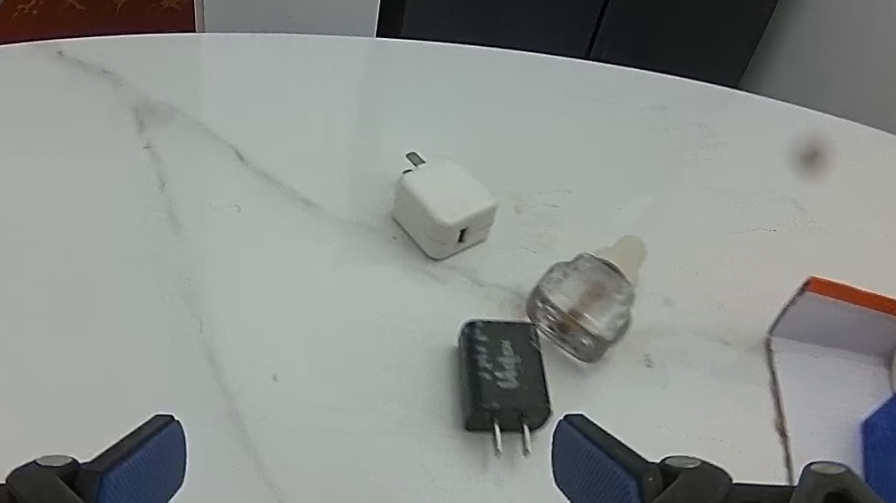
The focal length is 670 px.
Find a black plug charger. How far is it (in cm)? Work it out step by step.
Location: (503, 387)
Edges: (460, 389), (546, 385)
Size in pixels = √((546 - 460)² + (389 - 385)²) = 86 px
True size ≈ 3.6 cm
Distance from the camera = focal length × true size / size in pixels = 670 × 3.6 / 86 = 28.0 cm
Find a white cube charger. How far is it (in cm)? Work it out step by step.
Location: (446, 209)
Edges: (409, 170), (476, 245)
Size in pixels = √((476 - 409)² + (245 - 170)²) = 101 px
True size ≈ 5.0 cm
Distance from the camera = focal length × true size / size in pixels = 670 × 5.0 / 101 = 33.2 cm
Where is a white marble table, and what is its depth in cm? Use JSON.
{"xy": [65, 244], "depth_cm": 31.1}
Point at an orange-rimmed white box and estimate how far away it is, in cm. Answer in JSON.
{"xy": [827, 316], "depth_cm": 30.0}
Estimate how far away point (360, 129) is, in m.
0.388
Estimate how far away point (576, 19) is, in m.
1.230
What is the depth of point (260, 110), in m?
0.391
